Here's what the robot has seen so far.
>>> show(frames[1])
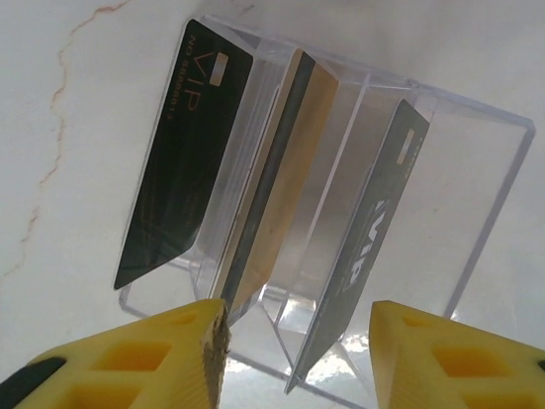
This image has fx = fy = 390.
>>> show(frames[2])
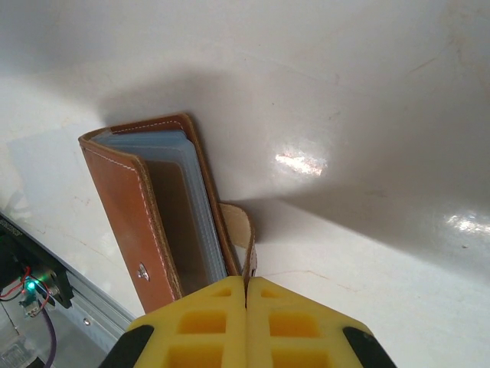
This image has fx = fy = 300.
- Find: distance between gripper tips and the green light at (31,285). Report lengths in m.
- About 0.408 m.
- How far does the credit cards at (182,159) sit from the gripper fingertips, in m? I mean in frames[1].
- About 0.067 m.
